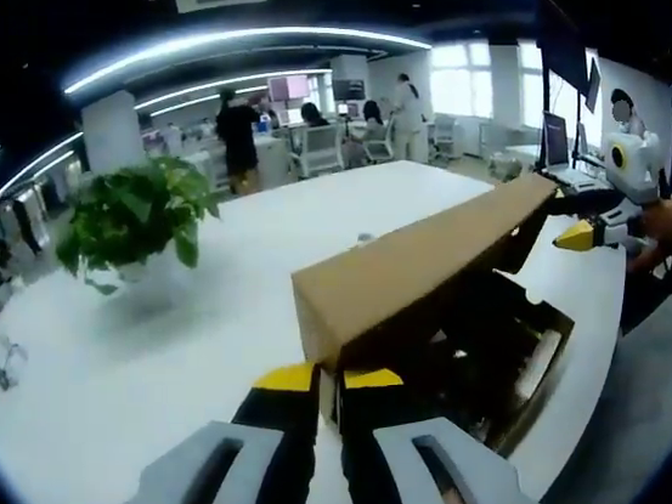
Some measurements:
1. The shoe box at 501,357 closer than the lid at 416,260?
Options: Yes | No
No
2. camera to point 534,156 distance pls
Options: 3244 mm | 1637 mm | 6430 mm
1637 mm
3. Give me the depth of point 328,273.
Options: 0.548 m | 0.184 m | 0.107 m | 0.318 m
0.107 m
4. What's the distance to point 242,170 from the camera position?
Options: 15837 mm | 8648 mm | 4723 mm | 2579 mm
2579 mm
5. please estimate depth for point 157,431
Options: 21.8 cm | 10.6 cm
21.8 cm
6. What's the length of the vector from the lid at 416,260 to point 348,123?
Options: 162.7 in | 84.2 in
162.7 in
